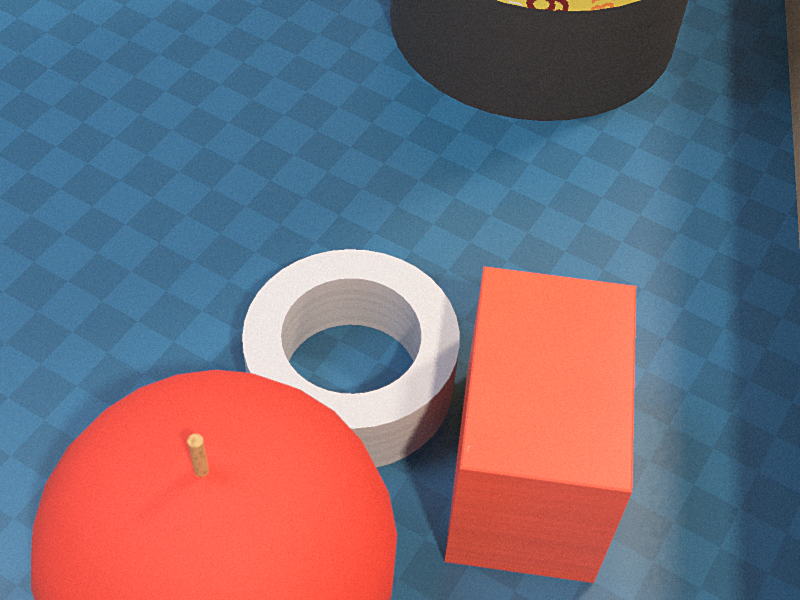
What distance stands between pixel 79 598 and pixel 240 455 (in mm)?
35

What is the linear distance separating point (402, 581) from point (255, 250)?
3.86 inches

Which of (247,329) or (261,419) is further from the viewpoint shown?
(247,329)

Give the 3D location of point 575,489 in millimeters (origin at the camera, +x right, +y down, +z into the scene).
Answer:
(33, 36, 224)

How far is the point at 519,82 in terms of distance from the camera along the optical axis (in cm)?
32.8

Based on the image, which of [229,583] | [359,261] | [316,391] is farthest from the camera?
[359,261]

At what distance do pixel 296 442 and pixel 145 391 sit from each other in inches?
1.25

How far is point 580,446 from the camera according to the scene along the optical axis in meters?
0.23

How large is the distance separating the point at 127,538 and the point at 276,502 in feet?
0.08

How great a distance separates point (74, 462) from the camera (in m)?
0.21

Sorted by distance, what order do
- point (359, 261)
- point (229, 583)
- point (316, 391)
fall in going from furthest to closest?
point (359, 261), point (316, 391), point (229, 583)

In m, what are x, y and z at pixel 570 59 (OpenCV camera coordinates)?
(0.046, -0.065, 0.321)

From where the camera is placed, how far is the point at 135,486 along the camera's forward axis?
7.81 inches

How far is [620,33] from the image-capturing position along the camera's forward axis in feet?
1.04

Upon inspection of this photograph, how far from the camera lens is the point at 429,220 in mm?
315

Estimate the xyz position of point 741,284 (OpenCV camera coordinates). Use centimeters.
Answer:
(8.8, -0.4, 30.6)

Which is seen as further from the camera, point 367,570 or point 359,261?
point 359,261

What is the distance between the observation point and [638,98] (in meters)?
0.35

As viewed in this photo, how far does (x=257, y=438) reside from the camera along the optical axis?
0.671 feet

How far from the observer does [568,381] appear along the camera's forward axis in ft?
0.77

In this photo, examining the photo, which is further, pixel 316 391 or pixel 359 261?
pixel 359 261

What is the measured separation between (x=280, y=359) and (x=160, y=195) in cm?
7.7

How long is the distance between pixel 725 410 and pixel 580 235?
61 mm
